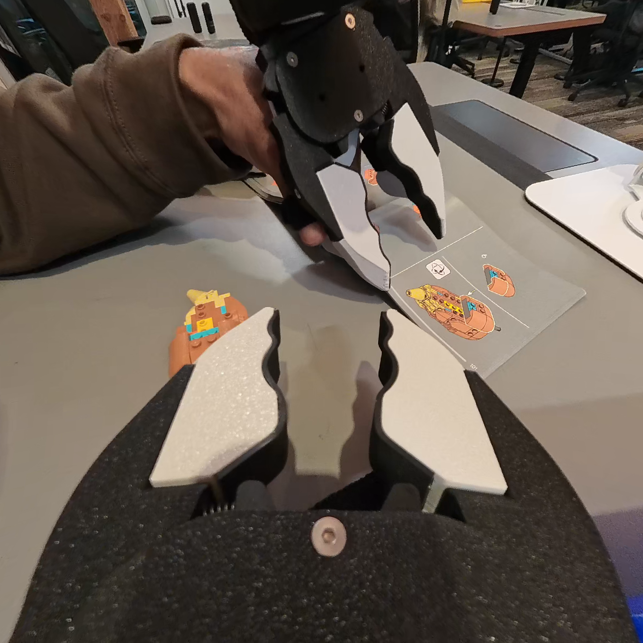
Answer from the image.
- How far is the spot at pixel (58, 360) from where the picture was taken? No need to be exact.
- approx. 0.22 m
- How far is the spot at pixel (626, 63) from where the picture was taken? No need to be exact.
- approx. 2.70 m
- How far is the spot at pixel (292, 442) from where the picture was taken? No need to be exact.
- approx. 0.17 m
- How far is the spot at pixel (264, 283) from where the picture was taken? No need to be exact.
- approx. 0.26 m
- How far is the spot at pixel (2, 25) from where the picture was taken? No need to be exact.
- approx. 1.17 m
